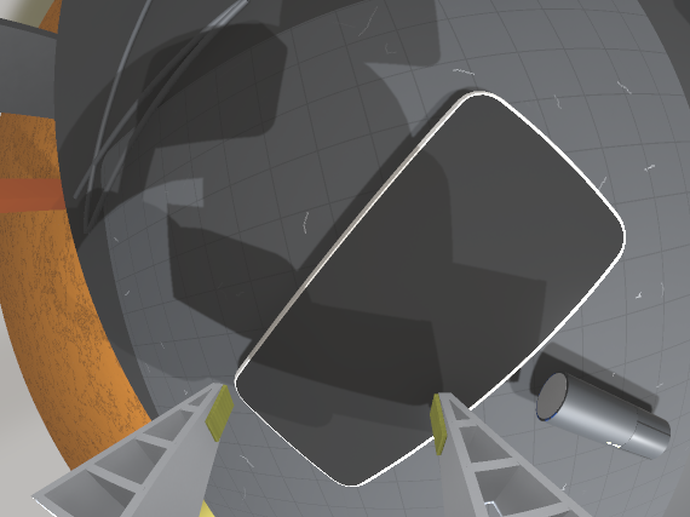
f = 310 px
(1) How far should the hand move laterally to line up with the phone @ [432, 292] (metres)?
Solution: Right 0.032 metres
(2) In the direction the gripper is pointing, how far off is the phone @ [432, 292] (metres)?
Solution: 0.014 metres
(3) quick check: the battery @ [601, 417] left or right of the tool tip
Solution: Right
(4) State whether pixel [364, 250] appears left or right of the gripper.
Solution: Right
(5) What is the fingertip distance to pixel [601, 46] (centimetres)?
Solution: 16.5 centimetres
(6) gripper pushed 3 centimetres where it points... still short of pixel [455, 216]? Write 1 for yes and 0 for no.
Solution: 0
